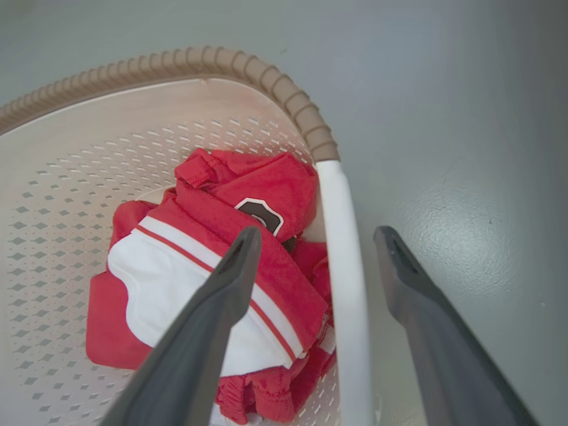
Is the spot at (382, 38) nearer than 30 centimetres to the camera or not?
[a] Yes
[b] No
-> [a]
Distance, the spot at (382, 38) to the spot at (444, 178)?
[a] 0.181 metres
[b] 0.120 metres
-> [b]
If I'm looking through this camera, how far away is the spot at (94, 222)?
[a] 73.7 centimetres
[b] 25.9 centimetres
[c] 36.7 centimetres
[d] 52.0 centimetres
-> [b]
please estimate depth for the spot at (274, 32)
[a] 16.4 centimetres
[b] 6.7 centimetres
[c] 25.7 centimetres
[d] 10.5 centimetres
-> [c]
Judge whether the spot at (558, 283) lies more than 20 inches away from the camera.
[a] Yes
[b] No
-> [b]
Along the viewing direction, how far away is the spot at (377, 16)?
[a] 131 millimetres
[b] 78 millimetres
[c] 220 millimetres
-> [c]
